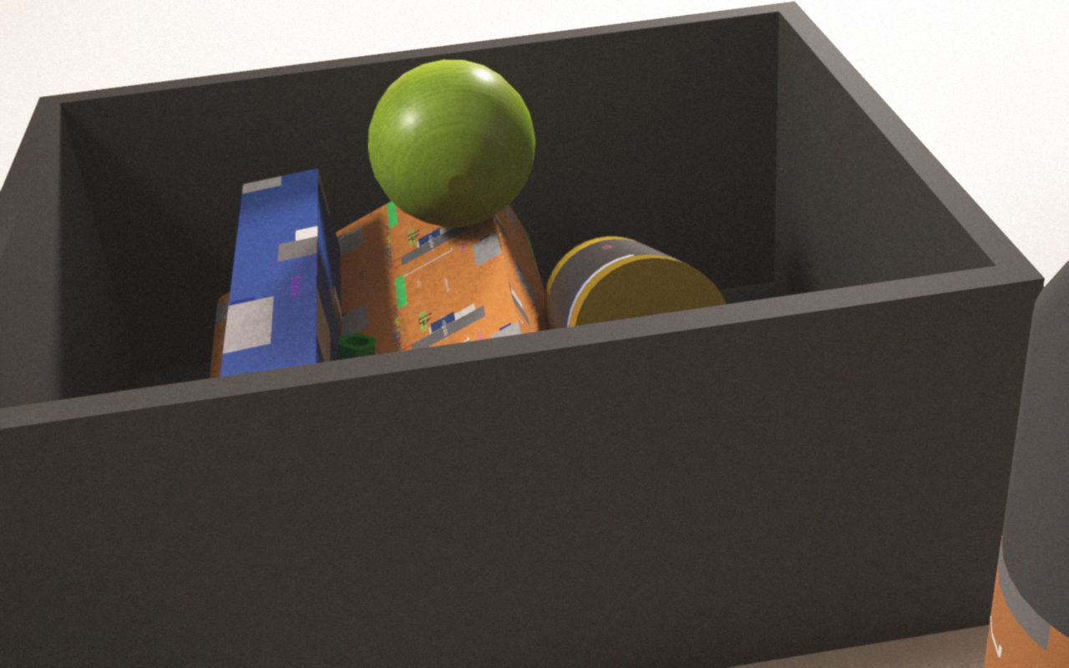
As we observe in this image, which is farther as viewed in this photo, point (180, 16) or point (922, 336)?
point (180, 16)

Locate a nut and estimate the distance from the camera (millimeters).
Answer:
(356, 346), 608 millimeters

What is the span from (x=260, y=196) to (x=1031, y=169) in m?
0.523

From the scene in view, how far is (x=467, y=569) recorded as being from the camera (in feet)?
1.725

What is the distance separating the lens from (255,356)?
554 mm

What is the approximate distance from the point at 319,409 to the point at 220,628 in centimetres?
10.7

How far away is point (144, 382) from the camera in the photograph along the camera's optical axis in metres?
0.784

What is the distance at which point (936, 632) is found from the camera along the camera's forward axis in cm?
58.1

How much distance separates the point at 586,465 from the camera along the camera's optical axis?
507 mm

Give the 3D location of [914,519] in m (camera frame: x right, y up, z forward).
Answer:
(0.150, -0.073, 0.544)

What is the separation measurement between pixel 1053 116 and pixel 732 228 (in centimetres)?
32.9

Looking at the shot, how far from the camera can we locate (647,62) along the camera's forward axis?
2.412ft

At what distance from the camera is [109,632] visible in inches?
20.39

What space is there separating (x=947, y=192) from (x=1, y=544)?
381 mm

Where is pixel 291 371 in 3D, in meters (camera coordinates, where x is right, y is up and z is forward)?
(-0.084, -0.013, 0.479)

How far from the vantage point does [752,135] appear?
2.516ft

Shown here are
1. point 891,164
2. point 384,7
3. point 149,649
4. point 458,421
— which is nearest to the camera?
point 458,421

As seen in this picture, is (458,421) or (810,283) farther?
(810,283)
